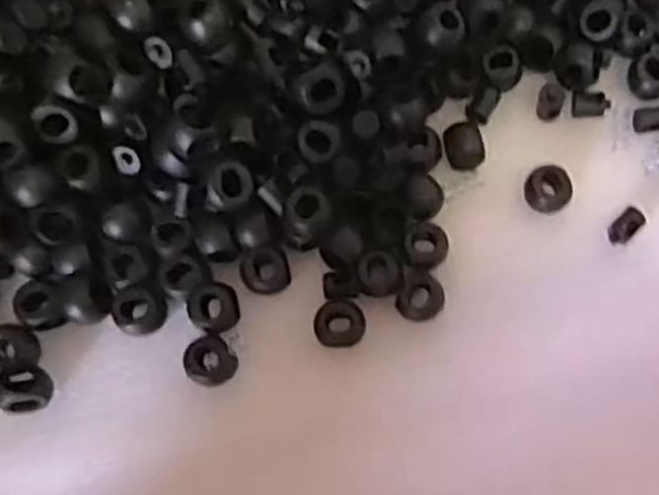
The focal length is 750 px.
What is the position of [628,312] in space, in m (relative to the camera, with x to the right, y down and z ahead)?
(0.110, 0.023, 0.264)

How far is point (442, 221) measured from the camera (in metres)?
0.278

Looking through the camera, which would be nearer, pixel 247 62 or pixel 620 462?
pixel 620 462

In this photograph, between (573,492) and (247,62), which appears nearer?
(573,492)

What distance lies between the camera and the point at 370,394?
268 mm

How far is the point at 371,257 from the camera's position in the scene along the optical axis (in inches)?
10.60

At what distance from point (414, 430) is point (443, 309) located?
4.5cm

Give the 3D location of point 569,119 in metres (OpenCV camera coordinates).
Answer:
(0.092, -0.049, 0.286)

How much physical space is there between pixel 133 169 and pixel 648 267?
18.5 centimetres

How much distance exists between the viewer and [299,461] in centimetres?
26.7

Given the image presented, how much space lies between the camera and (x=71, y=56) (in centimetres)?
27.3

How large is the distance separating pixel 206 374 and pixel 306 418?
0.122 ft

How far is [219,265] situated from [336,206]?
0.047 meters

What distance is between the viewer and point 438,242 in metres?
0.272

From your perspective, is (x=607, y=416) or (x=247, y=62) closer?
(x=607, y=416)

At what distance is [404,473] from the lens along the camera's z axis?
0.853ft

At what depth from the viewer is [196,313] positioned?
27.5cm

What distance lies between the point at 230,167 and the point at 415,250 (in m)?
0.066

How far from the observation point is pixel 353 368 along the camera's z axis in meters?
0.271

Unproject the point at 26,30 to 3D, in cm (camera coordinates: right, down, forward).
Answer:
(-9.0, -6.4, 27.3)

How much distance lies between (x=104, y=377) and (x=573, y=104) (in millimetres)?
197
